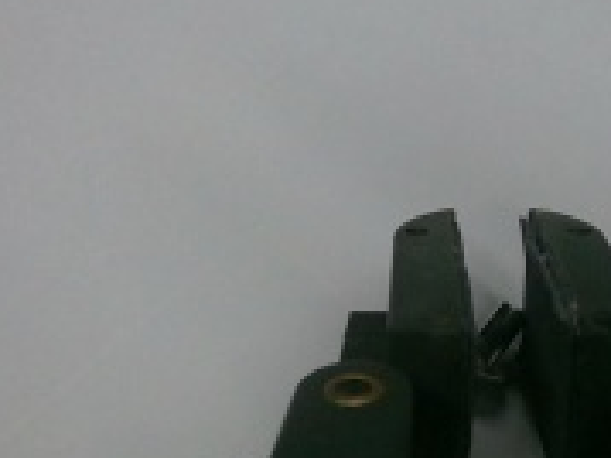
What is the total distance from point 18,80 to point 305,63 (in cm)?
5.7

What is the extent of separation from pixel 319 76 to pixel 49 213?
0.177 feet

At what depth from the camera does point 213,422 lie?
0.113 m

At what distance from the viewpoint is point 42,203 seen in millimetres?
140

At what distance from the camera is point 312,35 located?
14.9 centimetres

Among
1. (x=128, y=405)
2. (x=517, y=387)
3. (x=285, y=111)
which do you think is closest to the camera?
(x=517, y=387)

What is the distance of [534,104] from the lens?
0.428 feet

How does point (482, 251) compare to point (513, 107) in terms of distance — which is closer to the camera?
point (482, 251)

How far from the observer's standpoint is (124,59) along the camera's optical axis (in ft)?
0.508

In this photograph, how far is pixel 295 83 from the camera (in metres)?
0.144

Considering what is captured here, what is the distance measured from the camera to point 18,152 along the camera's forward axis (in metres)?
0.147

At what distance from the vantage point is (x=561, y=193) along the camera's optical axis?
0.120m

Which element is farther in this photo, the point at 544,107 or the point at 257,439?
the point at 544,107

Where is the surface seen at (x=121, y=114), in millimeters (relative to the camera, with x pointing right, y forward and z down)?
(-34, 147, -22)

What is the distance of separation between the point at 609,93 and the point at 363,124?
45mm

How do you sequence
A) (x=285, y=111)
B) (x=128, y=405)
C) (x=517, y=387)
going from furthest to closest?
(x=285, y=111) → (x=128, y=405) → (x=517, y=387)

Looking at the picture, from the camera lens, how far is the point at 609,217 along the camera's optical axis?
4.57 inches

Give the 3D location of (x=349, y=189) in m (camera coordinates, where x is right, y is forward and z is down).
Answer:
(0.008, 0.129, -0.007)

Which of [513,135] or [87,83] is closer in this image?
[513,135]

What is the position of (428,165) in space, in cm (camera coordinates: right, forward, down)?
(2.2, 12.8, -1.1)

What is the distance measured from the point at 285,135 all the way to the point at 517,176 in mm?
43

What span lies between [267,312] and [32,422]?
0.038 metres
